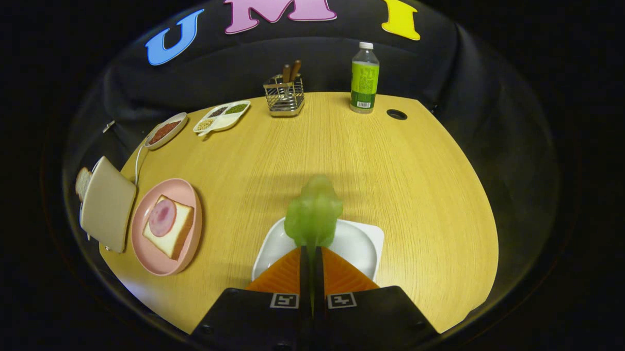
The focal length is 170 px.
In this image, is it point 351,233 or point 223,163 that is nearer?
point 351,233

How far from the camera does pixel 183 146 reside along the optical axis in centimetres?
37.8

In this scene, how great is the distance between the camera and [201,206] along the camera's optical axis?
238 mm

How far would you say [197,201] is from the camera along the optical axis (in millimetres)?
210

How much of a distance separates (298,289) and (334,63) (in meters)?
0.638

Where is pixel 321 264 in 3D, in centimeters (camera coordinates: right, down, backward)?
(0.6, 7.3, -10.6)

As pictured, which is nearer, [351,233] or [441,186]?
[351,233]

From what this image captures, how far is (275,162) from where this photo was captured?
288mm

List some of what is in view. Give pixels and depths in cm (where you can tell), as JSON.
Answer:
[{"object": "leafy greens", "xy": [313, 212]}, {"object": "pink plate", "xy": [157, 261]}, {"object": "white tray", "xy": [358, 245], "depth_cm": 17.6}, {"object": "beige toaster", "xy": [107, 203]}, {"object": "green-labelled bottle", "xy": [364, 79], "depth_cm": 29.8}]

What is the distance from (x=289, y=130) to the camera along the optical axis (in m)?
0.351

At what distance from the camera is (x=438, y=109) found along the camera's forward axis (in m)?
0.566

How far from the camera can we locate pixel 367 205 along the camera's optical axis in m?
0.216

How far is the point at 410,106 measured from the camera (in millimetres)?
403

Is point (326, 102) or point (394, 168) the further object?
point (326, 102)

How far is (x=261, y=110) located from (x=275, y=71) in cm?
20.2

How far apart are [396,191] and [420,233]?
80mm

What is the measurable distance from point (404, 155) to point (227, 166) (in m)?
0.329

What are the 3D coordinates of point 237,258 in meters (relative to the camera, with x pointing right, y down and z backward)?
(-0.098, 0.122, -0.177)
